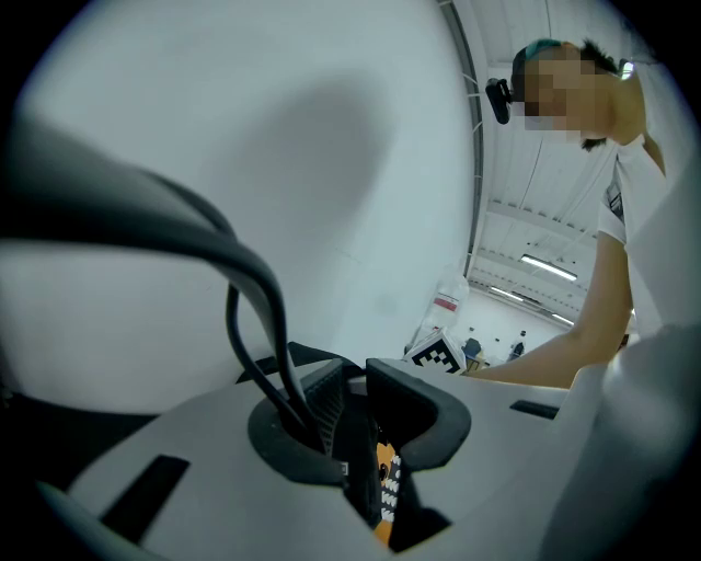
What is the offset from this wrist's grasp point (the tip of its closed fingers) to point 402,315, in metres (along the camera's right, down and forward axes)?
(0.254, 0.132, 0.703)

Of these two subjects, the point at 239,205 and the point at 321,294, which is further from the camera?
the point at 321,294

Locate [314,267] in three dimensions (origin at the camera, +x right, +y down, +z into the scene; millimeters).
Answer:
(-67, -20, 299)

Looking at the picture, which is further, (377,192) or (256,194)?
(377,192)

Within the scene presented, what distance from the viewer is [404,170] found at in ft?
1.341

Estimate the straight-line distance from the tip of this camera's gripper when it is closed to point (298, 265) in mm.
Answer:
202

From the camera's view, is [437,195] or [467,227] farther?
[467,227]

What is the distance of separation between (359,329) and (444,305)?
0.961 m

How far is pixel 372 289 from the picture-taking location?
0.494 meters

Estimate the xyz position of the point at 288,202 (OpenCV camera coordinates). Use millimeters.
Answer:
(-90, -111, 218)

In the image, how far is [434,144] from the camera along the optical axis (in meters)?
0.495

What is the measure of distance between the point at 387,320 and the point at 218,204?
2.173 ft

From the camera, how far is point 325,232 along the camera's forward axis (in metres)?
0.290

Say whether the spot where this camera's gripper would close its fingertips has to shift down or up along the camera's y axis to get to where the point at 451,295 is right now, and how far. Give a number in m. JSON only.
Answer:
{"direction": "down", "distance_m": 0.075}

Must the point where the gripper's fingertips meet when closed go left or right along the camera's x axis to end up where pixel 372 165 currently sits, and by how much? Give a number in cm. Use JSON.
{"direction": "right", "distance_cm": 3.9}

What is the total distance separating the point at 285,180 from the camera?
7.90 inches

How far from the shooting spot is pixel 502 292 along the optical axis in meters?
4.148

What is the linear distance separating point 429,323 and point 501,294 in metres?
5.163

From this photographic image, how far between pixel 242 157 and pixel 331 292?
28.4 centimetres

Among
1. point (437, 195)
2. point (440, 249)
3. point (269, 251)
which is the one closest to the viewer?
point (269, 251)

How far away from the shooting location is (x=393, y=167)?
1.204ft

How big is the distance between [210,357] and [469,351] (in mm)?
4243

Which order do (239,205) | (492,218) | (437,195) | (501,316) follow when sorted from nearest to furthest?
(239,205), (437,195), (492,218), (501,316)

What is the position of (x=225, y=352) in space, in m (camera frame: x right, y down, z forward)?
(-0.198, 0.116, 0.210)

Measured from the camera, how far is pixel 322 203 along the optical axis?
261mm

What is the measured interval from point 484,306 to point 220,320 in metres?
6.564

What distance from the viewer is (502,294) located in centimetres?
419.5
